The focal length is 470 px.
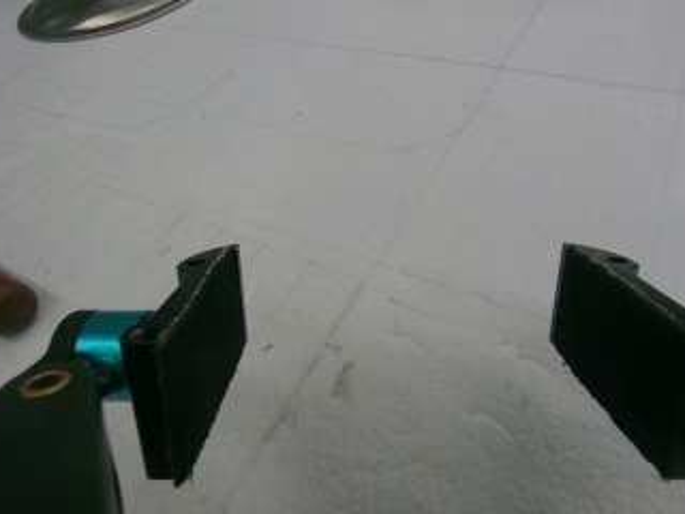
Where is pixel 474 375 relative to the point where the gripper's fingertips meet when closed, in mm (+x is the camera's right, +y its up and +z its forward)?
(23, -24, 7)

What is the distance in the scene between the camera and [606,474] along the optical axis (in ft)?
0.33

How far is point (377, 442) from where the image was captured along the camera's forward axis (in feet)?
0.37

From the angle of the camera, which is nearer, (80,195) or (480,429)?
(480,429)

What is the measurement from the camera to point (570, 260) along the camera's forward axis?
0.09 meters

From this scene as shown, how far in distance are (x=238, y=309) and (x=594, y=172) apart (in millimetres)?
131

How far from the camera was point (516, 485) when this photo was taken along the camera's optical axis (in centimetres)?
10.2

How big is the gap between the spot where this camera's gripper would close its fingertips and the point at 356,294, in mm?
30

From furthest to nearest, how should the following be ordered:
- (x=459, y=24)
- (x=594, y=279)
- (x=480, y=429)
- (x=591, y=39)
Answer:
(x=459, y=24)
(x=591, y=39)
(x=480, y=429)
(x=594, y=279)

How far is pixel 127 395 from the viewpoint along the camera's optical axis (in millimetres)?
71

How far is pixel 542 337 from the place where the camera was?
0.12m

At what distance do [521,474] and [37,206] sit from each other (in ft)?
0.67

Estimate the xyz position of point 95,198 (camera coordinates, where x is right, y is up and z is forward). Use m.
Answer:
(-0.102, 0.024, 0.194)

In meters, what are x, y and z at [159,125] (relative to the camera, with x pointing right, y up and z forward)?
(-0.087, 0.063, 0.223)

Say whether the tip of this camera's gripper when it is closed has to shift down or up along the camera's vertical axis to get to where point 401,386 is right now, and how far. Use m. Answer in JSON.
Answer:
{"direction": "down", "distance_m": 0.027}

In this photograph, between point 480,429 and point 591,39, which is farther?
point 591,39

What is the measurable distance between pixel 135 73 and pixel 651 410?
0.28 metres

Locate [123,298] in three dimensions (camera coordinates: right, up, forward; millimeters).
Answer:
(-72, -14, 155)

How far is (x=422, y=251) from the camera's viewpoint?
5.82 inches

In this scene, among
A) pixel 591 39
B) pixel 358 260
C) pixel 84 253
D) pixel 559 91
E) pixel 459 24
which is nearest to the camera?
pixel 358 260

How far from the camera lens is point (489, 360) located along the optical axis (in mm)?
121

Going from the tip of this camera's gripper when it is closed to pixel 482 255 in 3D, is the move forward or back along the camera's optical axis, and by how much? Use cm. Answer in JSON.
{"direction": "forward", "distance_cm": 3.1}

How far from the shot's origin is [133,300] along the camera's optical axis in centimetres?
15.3

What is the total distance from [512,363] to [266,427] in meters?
0.07

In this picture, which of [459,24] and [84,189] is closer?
[84,189]

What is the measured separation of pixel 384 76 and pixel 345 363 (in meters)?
0.15

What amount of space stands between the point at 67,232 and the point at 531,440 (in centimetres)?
17.6
